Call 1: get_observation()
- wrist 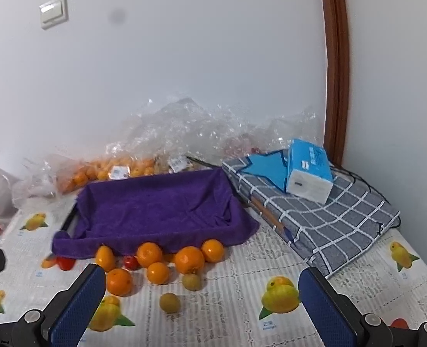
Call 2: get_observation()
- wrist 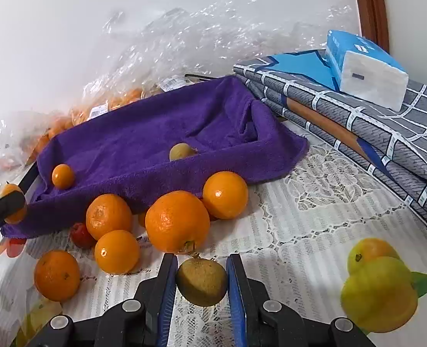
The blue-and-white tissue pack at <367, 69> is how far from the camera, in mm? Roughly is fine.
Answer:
212
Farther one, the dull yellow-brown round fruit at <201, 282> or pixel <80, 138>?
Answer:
pixel <80, 138>
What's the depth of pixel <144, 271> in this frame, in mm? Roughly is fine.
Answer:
154
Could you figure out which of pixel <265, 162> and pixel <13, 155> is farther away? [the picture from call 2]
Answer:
pixel <13, 155>
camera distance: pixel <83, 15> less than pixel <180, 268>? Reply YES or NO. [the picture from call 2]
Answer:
NO
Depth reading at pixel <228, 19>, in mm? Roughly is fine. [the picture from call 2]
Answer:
411
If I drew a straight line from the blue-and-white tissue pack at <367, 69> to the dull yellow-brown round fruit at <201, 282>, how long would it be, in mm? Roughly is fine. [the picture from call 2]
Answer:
274
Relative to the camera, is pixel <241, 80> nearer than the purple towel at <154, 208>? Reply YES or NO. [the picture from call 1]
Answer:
NO
